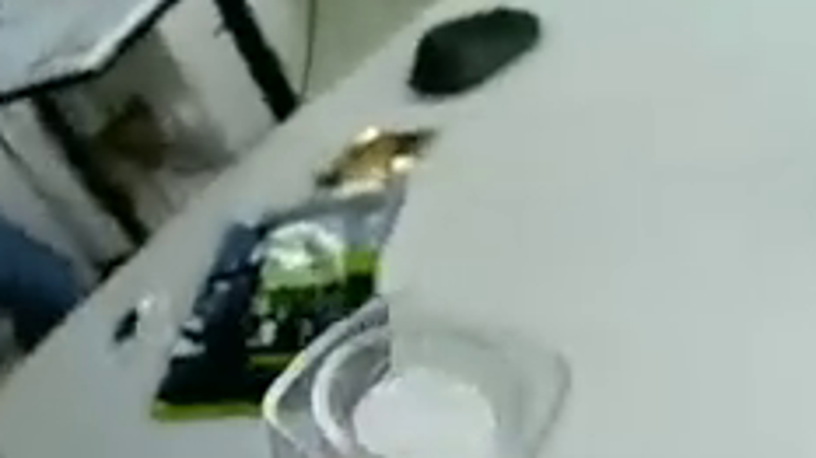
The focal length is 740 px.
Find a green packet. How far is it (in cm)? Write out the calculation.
Position in the image: (278, 298)
Edges: (155, 400), (380, 190)
Span in pixels = √((380 - 155)² + (400 - 190)²) = 308 px
Real span ≈ 17.1 cm
Distance from the camera = focal length × real span / span in pixels = 740 × 17.1 / 308 = 41.1 cm
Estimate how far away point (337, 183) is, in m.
0.449
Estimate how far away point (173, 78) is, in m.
1.978
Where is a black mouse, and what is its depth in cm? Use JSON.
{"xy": [474, 47], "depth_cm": 48.5}
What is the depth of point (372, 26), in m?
2.597
